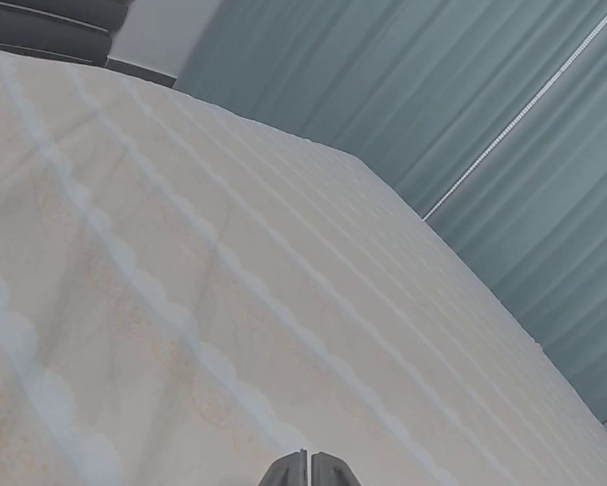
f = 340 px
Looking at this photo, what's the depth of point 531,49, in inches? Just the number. 43.7
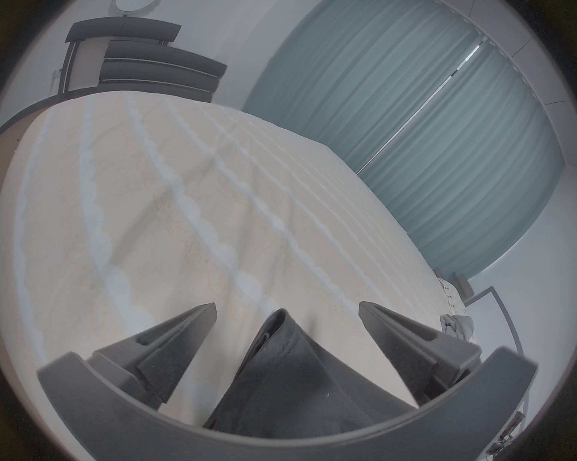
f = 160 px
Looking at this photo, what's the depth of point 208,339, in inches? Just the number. 3.1
